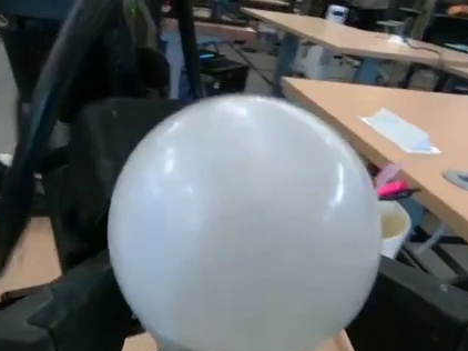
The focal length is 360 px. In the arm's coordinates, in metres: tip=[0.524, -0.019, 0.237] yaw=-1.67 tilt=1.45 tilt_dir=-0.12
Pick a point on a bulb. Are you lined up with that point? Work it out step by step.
Bulb: at (245, 237)
Spot straight below the gripper: below the image
Offset right in the image ≈ -0.005 m
Offset up in the image ≈ -0.037 m, ignoring height (the point only appears above the landing spot because of the viewpoint)
Image right, in the arm's axes = (cos(yaw), sin(yaw)) = (cos(-1.67), sin(-1.67)) = (-0.099, -0.995)
Image up, in the arm's axes = (-sin(yaw), cos(yaw)) = (0.995, -0.099)
Move = offset right · image right + offset up · image up = -0.005 · (-0.099, -0.995) + (-0.037) · (0.995, -0.099) = (-0.036, 0.009) m
Target = tip + move = (0.524, -0.019) + (-0.036, 0.009) = (0.488, -0.010) m
Distance to move = √((-0.036)² + 0.009²) = 0.037 m
Lined up (within 0.02 m)? 0.037 ≥ 0.02, so no
